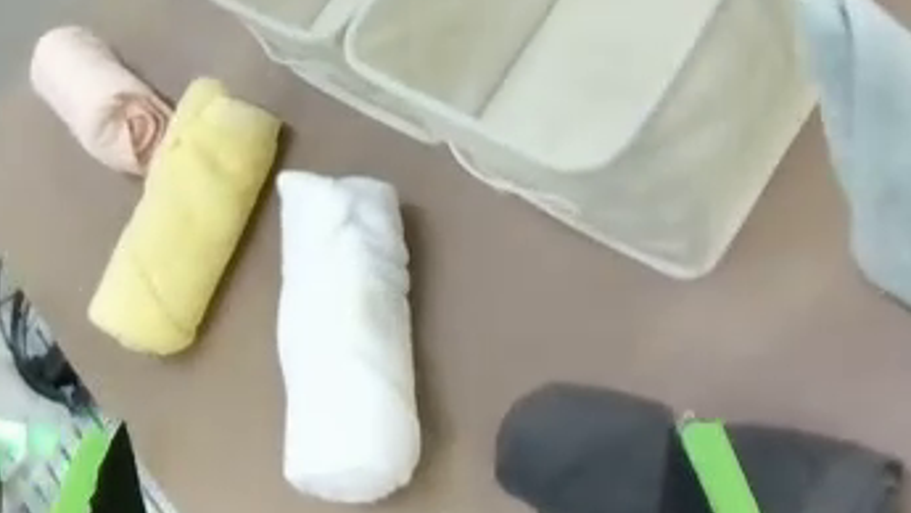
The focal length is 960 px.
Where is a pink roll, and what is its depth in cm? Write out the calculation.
Location: (117, 117)
Edges: (70, 127), (125, 70)
Size in the image = sqrt((125 - 70)^2 + (127 - 70)^2) = 79 px
Real size ≈ 7.6 cm
Distance = focal length * real size / size in the image = 960 * 7.6 / 79 = 92.4 cm
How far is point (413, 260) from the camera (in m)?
0.657
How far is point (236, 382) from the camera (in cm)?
70.7
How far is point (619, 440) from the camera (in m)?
0.443
